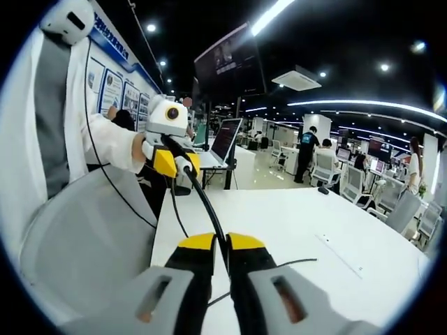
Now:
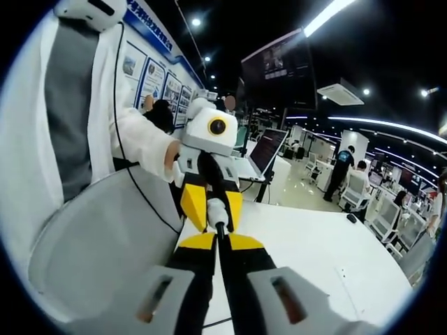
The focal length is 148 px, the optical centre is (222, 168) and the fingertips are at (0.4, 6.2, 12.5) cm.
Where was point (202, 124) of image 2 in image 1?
[160, 113]
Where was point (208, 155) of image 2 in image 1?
[167, 137]
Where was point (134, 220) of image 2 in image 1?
[112, 215]
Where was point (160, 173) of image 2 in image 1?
[129, 166]
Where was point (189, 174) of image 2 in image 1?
[157, 145]
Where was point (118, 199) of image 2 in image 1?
[95, 195]
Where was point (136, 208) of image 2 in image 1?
[112, 203]
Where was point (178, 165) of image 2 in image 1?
[147, 142]
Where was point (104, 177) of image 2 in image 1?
[80, 177]
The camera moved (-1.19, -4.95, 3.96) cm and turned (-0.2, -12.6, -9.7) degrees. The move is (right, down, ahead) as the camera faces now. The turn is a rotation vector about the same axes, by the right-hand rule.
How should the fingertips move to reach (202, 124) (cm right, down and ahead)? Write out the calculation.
Same point in image 1: (160, 113)
Lens distortion: too large to triangulate
Depth by eye ≈ 20.5 cm
Right of the camera ≈ -3.0 cm
Down from the camera ≈ -6.4 cm
From the fingertips = (right, down, depth) − fingertips = (-3.0, -6.4, 20.5) − (0.4, 6.2, 12.5) = (-3.4, -12.6, 8.0) cm
Between the fingers? no
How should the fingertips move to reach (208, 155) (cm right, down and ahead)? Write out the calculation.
Same point in image 1: (167, 137)
Lens distortion: too large to triangulate
Depth by eye ≈ 22.5 cm
Right of the camera = (x − centre x) × depth / focal length = (208 − 222) × 22.5 / 148 = -2.1 cm
Down from the camera = (y − centre y) × depth / focal length = (155 − 168) × 22.5 / 148 = -2.0 cm
From the fingertips = (right, down, depth) − fingertips = (-2.1, -2.0, 22.5) − (0.4, 6.2, 12.5) = (-2.5, -8.2, 10.0) cm
Between the fingers? no
